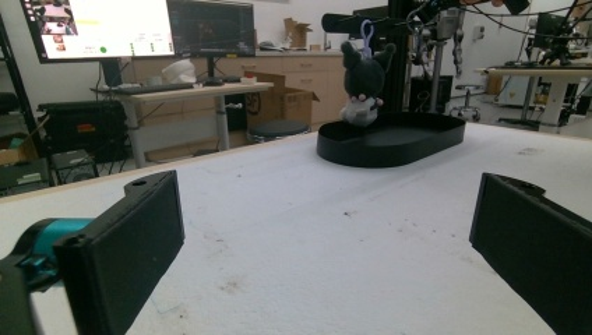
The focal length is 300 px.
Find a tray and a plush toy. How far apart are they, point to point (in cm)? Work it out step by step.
Tray: at (425, 140), depth: about 42.1 cm
Plush toy: at (366, 69), depth: about 48.4 cm
Gap in the image plane: about 13.7 cm
Depth gap = 48.4 - 42.1 = 6.3 cm
Distance = sqrt(gap in the image plane^2 + depth gap^2) = sqrt(13.7^2 + 6.3^2) = 15.1 cm
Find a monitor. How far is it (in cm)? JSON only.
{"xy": [212, 24], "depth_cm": 181.1}
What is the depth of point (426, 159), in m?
0.425
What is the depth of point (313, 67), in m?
2.988
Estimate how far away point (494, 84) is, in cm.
430.6
